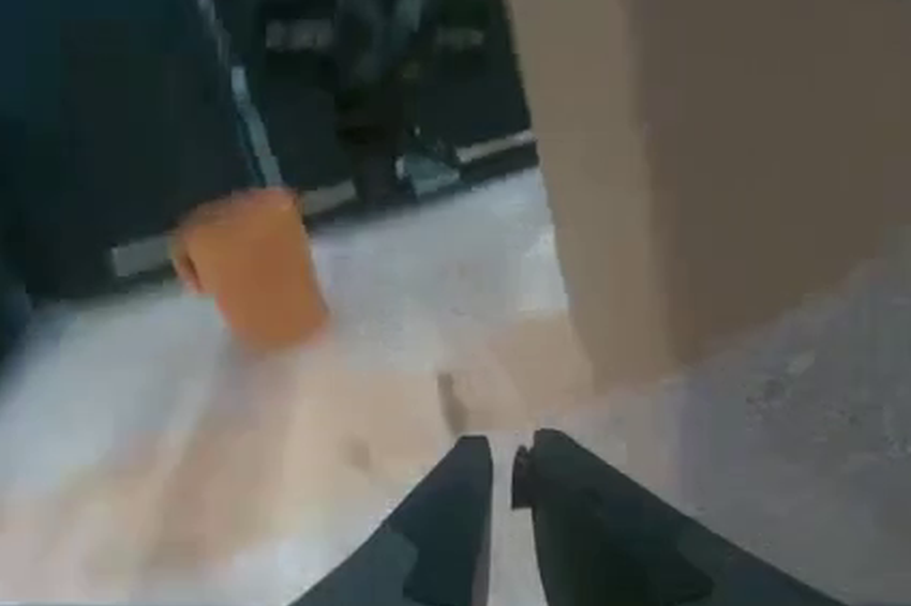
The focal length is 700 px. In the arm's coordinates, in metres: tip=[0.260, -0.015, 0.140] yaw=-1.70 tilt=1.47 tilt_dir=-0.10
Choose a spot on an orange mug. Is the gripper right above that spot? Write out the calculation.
Orange mug: at (249, 266)
Spot straight below the gripper: below the image
Gap right in the image ≈ -0.171 m
Gap up in the image ≈ 0.374 m
Image right, in the arm's axes = (cos(yaw), sin(yaw)) = (cos(-1.70), sin(-1.70)) = (-0.129, -0.992)
Image up, in the arm's axes = (-sin(yaw), cos(yaw)) = (0.992, -0.129)
Move = gap right × image right + gap up × image up = -0.171 × (-0.129, -0.992) + 0.374 × (0.992, -0.129) = (0.393, 0.121) m
Target = tip + move = (0.260, -0.015) + (0.393, 0.121) = (0.653, 0.106) m
Distance to move = √(0.393² + 0.121²) = 0.411 m
Lined up (within 0.02 m)? 0.411 ≥ 0.02, so no
